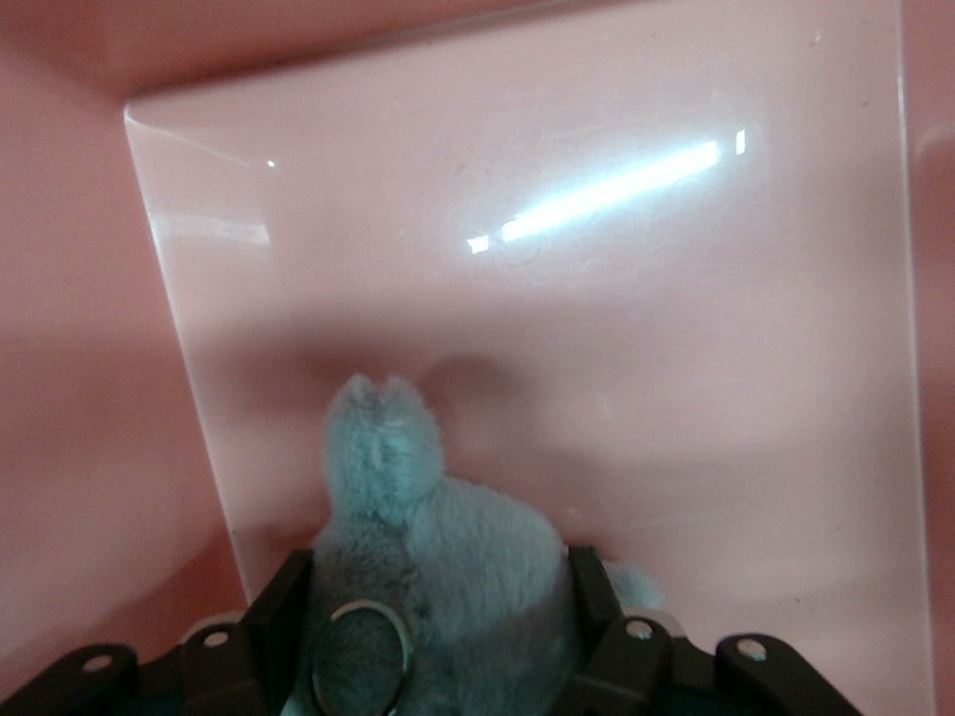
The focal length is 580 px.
(1) lateral delta fingertips to the pink bin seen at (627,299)
Solution: Right: 5.4 centimeters.
(2) I need to know whether the grey furry plush toy is less than 7 centimeters from the hand's fingertips.
Solution: Yep.
(3) How far does the hand need to go straight ahead to be even with the pink bin?
Solution: 1.3 centimeters.
(4) From the hand camera, give the pink bin's vertical offset from the gripper centerline.
Solution: Up: 7.7 centimeters.
